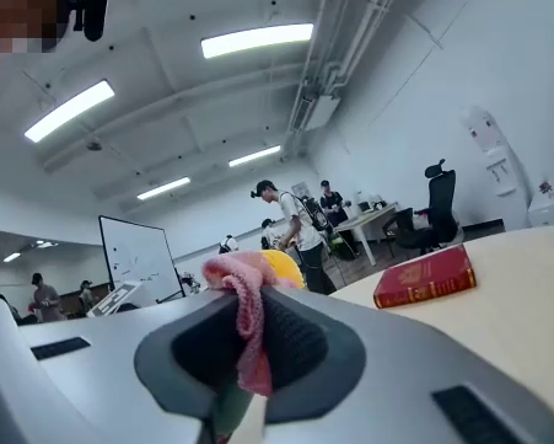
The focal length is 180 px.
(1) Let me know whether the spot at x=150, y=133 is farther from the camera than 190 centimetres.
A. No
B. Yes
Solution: B
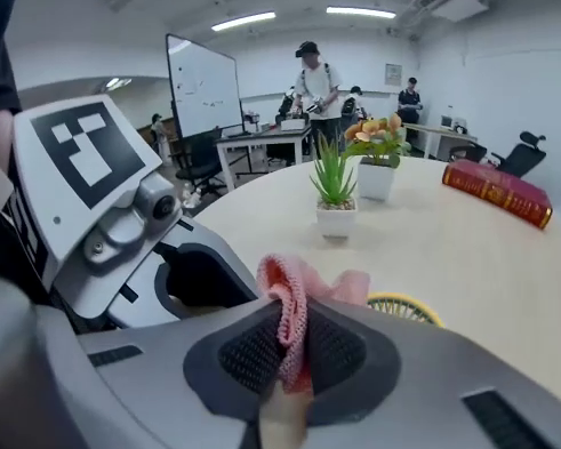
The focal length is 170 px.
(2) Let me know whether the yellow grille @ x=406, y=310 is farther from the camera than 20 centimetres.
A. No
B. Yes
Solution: A
